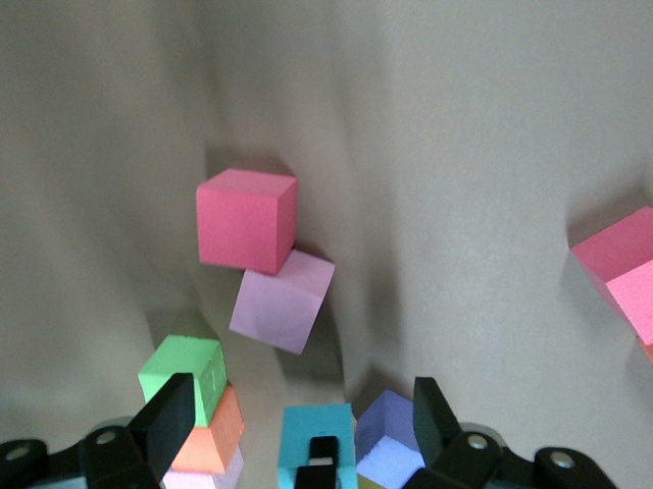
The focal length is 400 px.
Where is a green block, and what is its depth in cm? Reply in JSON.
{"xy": [180, 354], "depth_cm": 39.0}
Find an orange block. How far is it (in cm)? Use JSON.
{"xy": [209, 447], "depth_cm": 38.8}
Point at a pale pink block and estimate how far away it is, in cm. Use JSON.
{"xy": [615, 257], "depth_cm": 27.3}
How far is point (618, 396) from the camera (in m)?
0.362
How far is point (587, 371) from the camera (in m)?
0.357
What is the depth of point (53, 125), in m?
0.341
